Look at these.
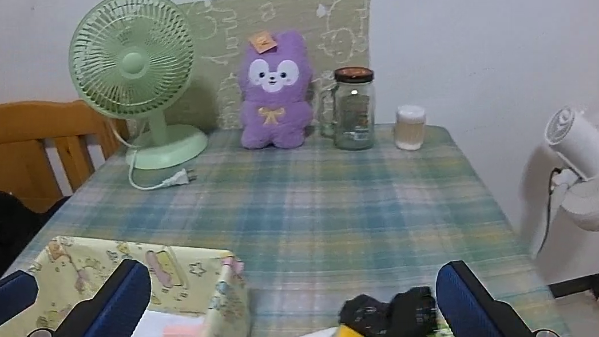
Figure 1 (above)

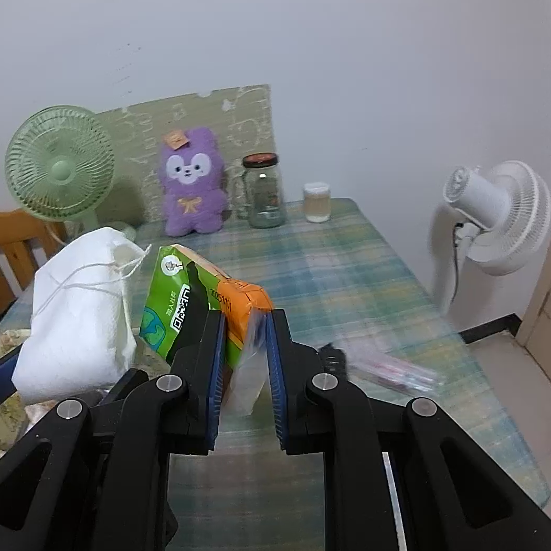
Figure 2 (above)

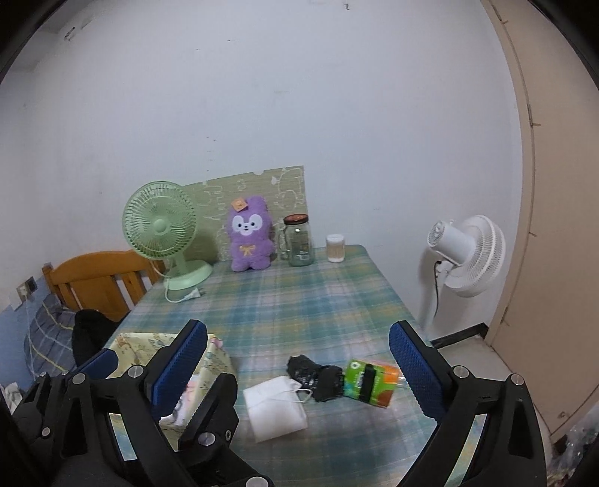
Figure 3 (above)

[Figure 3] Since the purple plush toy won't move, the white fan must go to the left in the image to meet it.
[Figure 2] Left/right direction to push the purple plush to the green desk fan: left.
